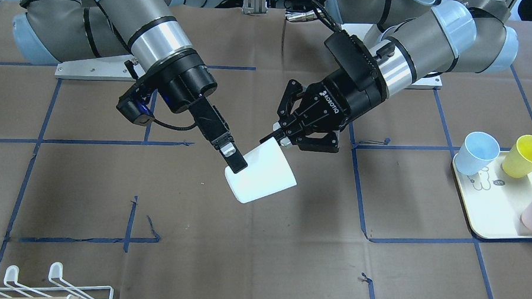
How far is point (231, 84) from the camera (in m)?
1.053
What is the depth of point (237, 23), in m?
1.167
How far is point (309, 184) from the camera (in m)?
0.924
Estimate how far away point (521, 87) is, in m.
1.103
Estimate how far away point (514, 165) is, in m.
0.926
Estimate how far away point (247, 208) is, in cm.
88.8
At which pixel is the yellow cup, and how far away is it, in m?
(528, 153), 0.940 m
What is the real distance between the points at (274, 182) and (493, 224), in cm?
58.3
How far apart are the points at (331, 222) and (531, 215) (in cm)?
41.7
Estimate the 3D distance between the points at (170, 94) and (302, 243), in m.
0.437
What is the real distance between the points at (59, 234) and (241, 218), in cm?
36.8
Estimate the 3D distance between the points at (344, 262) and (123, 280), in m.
0.438
